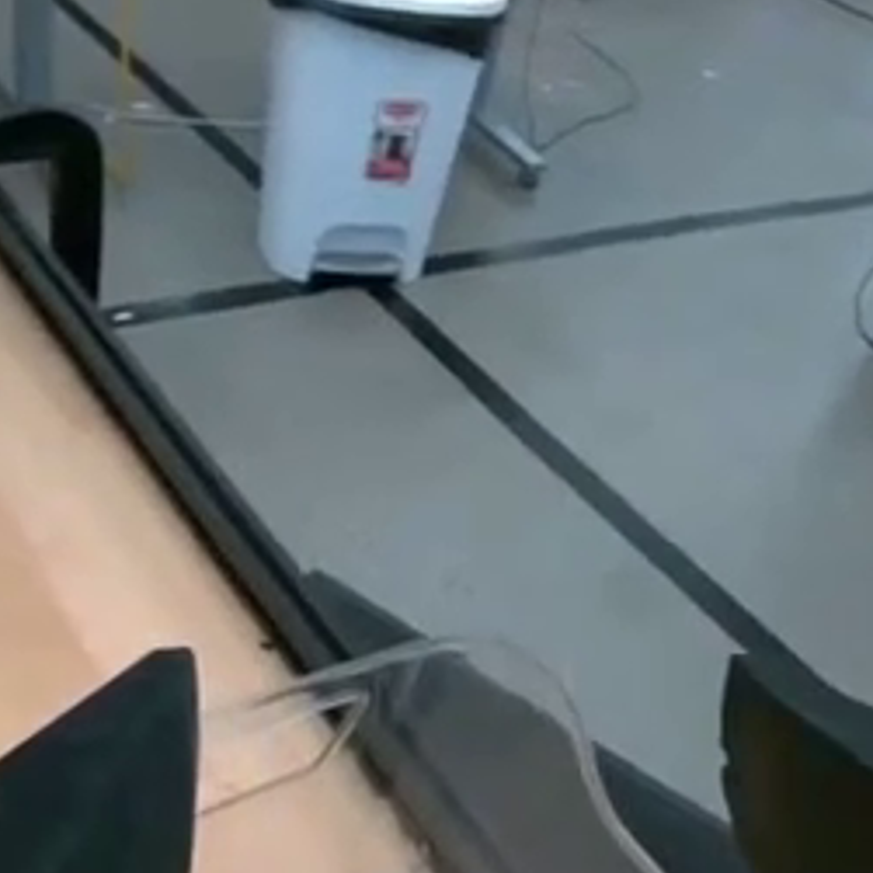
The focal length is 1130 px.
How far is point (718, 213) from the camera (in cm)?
298.3
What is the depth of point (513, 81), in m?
3.49
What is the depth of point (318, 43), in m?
1.99
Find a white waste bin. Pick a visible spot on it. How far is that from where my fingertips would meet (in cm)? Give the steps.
Where the fingertips would meet: at (474, 703), depth ≈ 10.9 cm
White waste bin: at (384, 1), depth ≈ 191.8 cm
Ahead = object depth − fingertip depth = 191.8 − 10.9 = 180.9 cm
Right of the fingertips ≈ 2.3 cm
Down from the fingertips ≈ -89.0 cm
Straight-line distance = √(ahead² + right² + down²) = √(180.9² + 2.3² + (-89.0)²) = 201.6 cm
